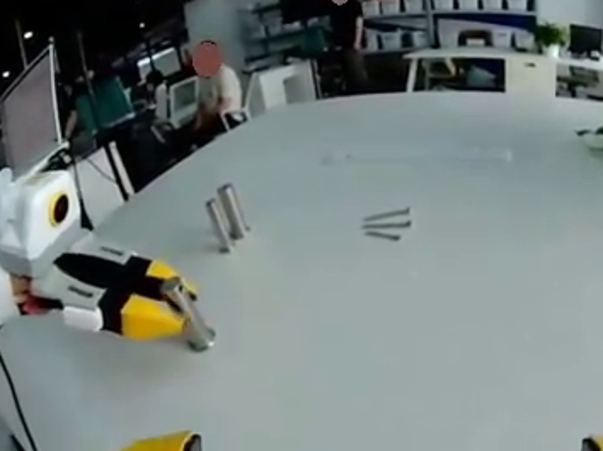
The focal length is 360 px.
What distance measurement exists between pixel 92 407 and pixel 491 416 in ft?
1.03

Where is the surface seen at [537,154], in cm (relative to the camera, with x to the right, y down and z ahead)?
(36.2, -12.8, 47.6)

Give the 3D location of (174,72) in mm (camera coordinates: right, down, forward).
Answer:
(-2223, -2616, 5486)

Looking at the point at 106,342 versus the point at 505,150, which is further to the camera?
the point at 505,150

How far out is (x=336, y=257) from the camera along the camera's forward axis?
13.63 inches

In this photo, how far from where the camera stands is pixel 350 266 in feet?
1.08

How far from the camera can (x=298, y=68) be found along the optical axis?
394.9 centimetres

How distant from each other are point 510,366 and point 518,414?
37 mm

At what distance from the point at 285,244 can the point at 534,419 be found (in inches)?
11.68

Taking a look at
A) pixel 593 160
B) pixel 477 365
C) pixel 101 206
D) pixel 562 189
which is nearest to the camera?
pixel 477 365

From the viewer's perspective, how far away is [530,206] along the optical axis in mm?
348

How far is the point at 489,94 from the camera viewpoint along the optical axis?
0.91 m

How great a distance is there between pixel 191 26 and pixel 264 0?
1.40m

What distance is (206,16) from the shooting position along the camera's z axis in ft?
17.88

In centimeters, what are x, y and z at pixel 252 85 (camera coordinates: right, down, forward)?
(-52.9, -140.6, 344.1)

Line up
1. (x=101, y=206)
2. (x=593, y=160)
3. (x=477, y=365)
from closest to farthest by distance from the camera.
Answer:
(x=477, y=365), (x=593, y=160), (x=101, y=206)

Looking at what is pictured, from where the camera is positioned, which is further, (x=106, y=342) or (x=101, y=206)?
(x=101, y=206)

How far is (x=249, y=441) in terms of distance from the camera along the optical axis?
7.75 inches

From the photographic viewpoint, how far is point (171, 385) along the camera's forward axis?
25.4cm

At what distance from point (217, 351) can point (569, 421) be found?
26.0 centimetres

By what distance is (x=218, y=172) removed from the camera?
2.280 ft

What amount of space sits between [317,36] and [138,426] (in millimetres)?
4509

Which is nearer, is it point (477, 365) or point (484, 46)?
point (477, 365)
